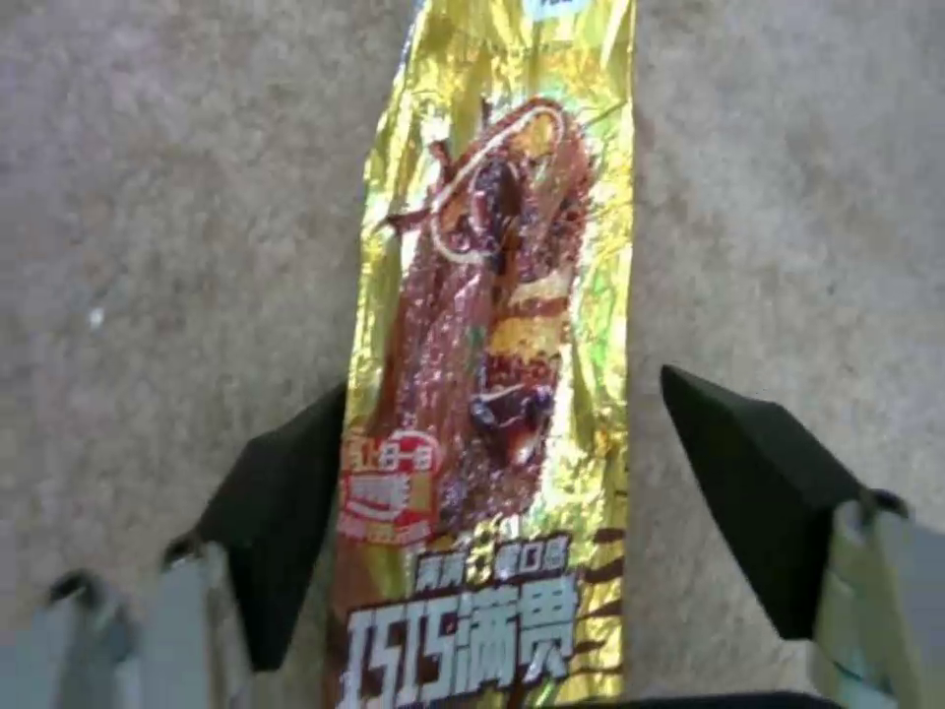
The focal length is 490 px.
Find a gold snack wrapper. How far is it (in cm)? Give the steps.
Pixel: (477, 587)
Endpoints: (353, 351), (625, 356)
Apparent size = √((625 - 353)² + (356 - 351)²) = 272 px
Real size ≈ 7.1 cm
Distance from the camera = focal length · real size / apparent size = 490 · 7.1 / 272 = 12.8 cm
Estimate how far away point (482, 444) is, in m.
0.12
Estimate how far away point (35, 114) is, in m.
0.12
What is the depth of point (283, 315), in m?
0.13
